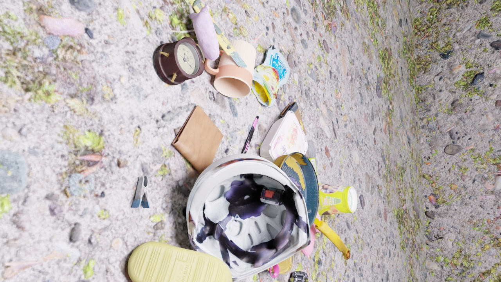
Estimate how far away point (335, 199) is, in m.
1.081
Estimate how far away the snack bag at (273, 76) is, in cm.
99.0
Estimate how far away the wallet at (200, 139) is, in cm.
74.7
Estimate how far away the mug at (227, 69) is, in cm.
81.4
